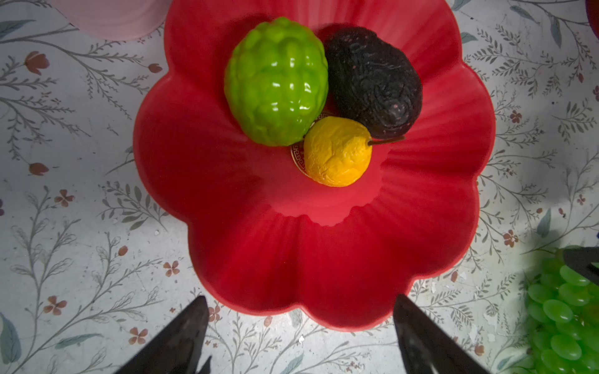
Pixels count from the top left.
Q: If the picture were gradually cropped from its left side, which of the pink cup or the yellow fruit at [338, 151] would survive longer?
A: the yellow fruit
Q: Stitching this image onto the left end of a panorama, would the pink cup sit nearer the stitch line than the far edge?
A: no
